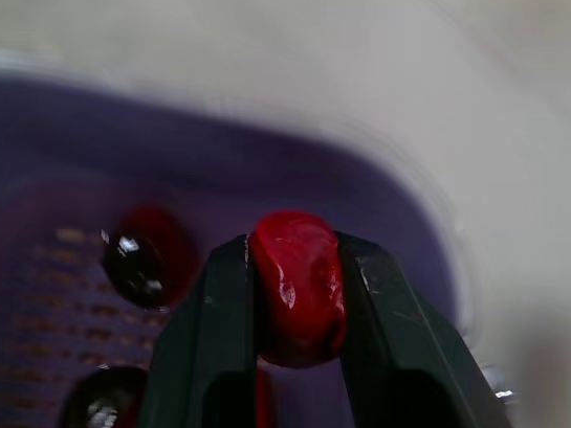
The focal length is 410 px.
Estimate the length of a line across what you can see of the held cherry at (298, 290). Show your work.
Actual size ≈ 3.0 cm
Edge pixels: (292, 210), (305, 367)
Size in pixels = √((305 − 292)² + (367 − 210)²) = 158 px
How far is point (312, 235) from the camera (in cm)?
7.9
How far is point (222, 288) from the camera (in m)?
0.069
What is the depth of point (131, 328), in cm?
14.3
